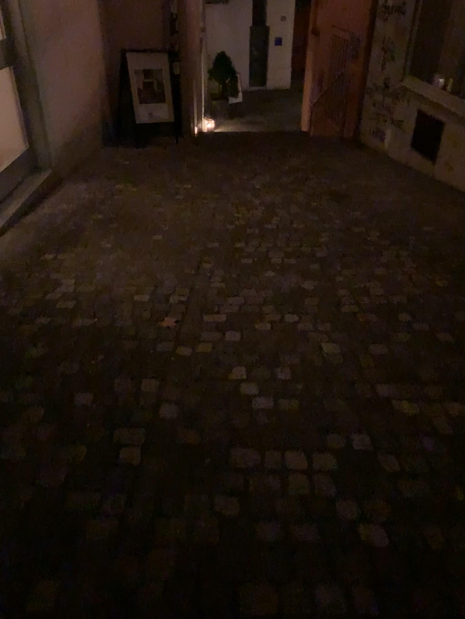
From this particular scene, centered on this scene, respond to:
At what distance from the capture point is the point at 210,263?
132 inches

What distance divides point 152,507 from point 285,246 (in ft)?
7.81

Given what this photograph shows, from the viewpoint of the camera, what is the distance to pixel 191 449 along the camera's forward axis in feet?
5.95

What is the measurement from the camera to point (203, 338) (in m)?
2.49

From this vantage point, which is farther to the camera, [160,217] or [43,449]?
[160,217]

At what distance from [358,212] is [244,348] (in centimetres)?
233

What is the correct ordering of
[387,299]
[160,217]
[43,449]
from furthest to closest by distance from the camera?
[160,217] > [387,299] > [43,449]

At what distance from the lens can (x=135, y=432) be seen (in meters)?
1.84

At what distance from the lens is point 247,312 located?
2.73m

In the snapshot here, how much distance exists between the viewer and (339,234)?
3838 mm

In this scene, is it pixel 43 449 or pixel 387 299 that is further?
pixel 387 299

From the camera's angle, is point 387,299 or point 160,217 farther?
point 160,217

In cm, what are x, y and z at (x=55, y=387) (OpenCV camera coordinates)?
(-71, 34, 206)

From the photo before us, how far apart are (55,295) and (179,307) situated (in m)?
0.72

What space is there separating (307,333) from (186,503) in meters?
1.15

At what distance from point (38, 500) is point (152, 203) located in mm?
3299

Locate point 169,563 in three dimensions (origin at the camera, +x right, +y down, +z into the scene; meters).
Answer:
(-0.17, 0.72, 1.40)

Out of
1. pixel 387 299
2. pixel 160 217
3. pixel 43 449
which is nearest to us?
pixel 43 449

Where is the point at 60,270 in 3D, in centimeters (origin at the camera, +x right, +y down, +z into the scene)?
(-107, -20, 321)

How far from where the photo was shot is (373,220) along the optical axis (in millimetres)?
4113

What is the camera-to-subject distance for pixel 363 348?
7.86 feet

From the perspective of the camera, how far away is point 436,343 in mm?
2414

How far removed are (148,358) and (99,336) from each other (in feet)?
1.02
